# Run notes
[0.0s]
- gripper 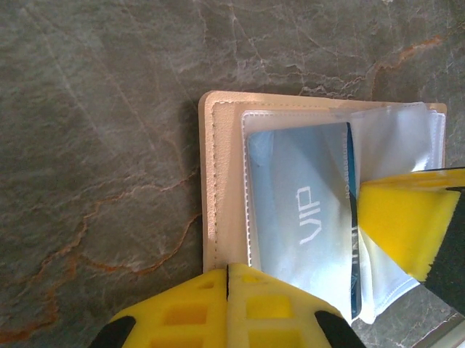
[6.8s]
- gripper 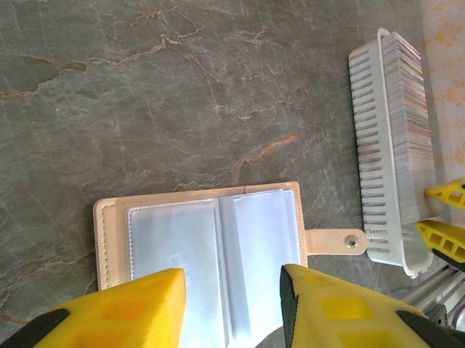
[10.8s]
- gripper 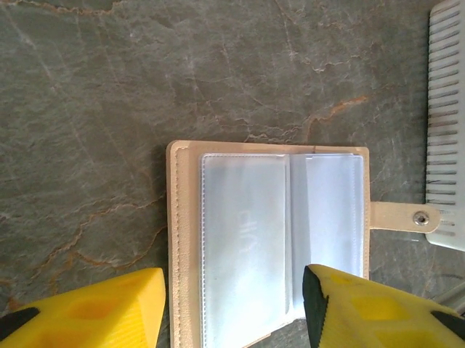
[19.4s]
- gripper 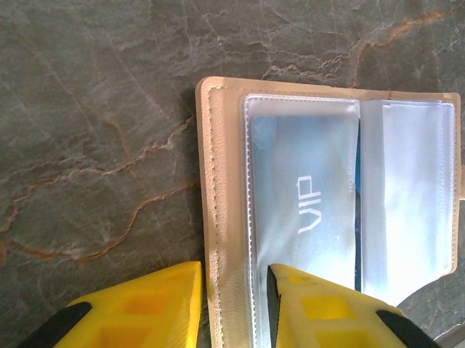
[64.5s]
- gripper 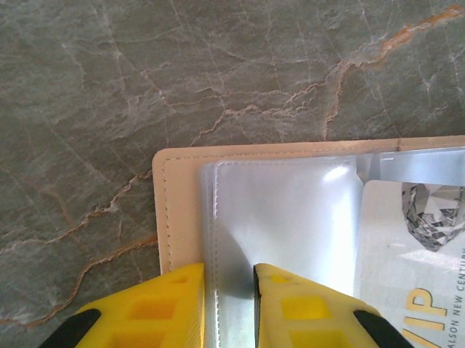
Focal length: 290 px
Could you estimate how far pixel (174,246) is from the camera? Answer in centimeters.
Roughly 9.4 cm.
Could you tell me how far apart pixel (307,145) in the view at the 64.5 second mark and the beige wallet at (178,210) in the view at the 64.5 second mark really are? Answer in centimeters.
Roughly 5.5 cm.
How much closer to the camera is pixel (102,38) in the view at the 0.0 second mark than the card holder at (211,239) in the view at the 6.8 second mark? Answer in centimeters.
9.4 cm.
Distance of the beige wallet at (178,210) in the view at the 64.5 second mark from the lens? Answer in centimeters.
Roughly 9.4 cm.
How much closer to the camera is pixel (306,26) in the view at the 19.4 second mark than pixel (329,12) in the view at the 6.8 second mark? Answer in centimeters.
21.5 cm.
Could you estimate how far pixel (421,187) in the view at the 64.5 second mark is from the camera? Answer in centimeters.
Roughly 9.8 cm.
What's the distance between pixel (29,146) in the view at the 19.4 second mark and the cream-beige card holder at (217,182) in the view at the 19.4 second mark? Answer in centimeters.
Roughly 5.0 cm.
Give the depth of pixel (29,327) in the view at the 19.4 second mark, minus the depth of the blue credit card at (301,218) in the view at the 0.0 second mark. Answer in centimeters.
-3.1 cm.
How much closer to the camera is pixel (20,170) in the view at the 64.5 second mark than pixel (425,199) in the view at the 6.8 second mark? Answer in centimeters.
21.8 cm.
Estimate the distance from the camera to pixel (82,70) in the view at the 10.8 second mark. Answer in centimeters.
Roughly 10.4 cm.
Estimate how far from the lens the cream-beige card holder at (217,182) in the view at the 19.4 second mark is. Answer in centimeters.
Roughly 8.8 cm.
